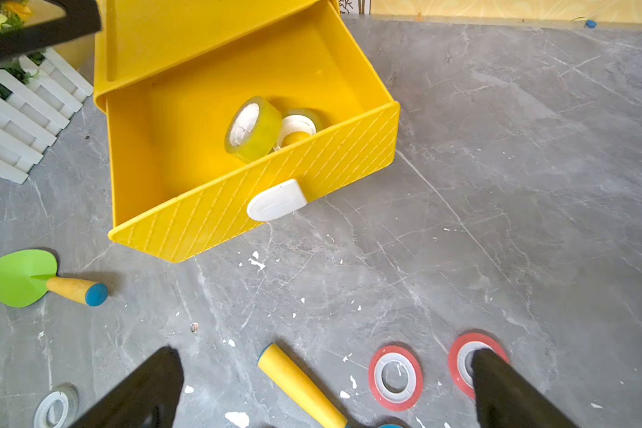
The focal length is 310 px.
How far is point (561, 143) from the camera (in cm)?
38.1
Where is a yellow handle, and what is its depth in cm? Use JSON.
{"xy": [274, 362], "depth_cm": 30.1}
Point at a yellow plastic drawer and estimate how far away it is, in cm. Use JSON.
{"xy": [196, 203], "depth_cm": 17.9}
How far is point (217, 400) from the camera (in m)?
0.315
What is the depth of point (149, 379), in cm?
8.0
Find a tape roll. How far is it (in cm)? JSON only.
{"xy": [402, 400], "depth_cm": 28.7}
